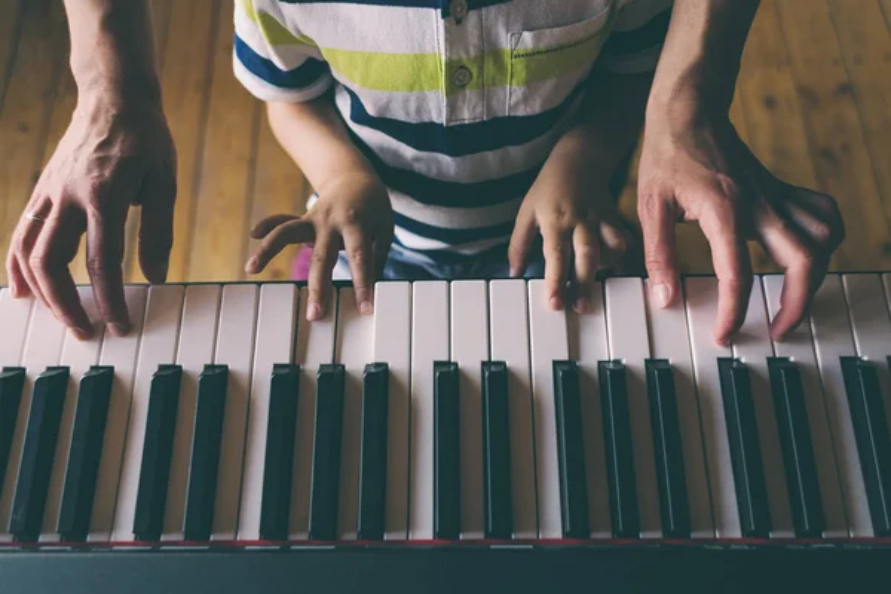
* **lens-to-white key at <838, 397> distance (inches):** 20.9
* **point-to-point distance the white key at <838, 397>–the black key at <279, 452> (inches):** 11.8
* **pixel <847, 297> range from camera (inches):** 21.8
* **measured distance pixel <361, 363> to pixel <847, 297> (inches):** 10.8
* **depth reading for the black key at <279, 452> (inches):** 20.5
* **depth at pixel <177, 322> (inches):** 21.9
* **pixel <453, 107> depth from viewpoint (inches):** 25.0
